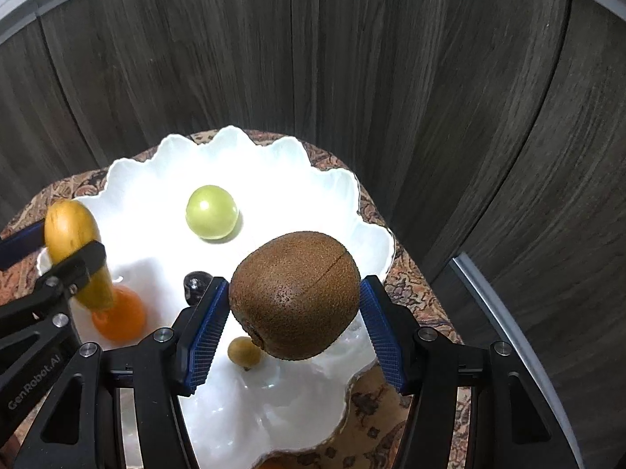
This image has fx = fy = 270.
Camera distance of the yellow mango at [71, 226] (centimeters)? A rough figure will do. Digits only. 12
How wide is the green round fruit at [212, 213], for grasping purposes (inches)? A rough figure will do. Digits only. 2
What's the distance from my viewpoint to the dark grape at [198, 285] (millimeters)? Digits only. 193
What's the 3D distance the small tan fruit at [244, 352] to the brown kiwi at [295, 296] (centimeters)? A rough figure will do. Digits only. 10
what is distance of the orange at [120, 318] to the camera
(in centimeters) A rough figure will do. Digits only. 16
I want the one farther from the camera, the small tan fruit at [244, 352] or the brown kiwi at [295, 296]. small tan fruit
